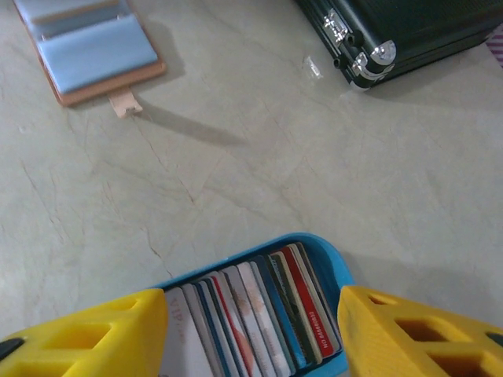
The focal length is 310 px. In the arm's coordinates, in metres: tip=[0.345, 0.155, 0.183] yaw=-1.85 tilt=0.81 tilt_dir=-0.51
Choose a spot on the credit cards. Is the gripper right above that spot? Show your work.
Credit cards: at (251, 314)
Spot straight below the gripper: (207, 299)
Offset right in the picture ≈ 0.033 m
Offset up in the picture ≈ -0.010 m
Picture right, in the arm's axes = (cos(yaw), sin(yaw)) = (cos(-1.85), sin(-1.85)) = (-0.276, -0.961)
Picture up, in the arm's axes = (-sin(yaw), cos(yaw)) = (0.961, -0.276)
Move = offset right · picture right + offset up · picture up = 0.033 · (-0.276, -0.961) + (-0.010) · (0.961, -0.276) = (-0.019, -0.029) m
Goal = tip + move = (0.345, 0.155) + (-0.019, -0.029) = (0.326, 0.126) m
Distance to move = √((-0.019)² + (-0.029)²) = 0.035 m
Lined up (within 0.02 m)? 0.035 ≥ 0.02, so no
